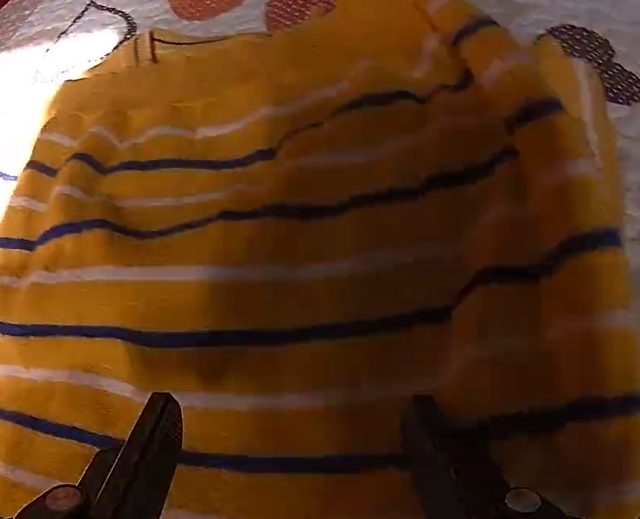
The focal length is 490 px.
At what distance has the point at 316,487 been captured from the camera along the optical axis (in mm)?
126

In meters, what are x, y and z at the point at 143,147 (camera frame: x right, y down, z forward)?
(-0.075, -0.048, 0.195)

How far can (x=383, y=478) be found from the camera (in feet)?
0.405

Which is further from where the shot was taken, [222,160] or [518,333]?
[222,160]

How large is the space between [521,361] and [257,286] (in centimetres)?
8.2

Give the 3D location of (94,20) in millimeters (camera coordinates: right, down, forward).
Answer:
(-200, -219, 371)

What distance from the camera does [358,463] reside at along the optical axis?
5.03 inches

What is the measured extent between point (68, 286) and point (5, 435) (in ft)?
0.211

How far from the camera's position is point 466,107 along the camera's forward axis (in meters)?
0.157

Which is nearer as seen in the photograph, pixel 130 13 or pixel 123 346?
pixel 123 346

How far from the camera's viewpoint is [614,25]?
0.241m

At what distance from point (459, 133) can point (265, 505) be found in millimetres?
131

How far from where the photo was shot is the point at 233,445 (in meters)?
0.138

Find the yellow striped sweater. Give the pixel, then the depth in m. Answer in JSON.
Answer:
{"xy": [267, 237], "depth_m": 0.156}

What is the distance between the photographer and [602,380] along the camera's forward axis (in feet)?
0.349

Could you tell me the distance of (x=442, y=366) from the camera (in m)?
0.134

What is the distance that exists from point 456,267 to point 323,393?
54 millimetres
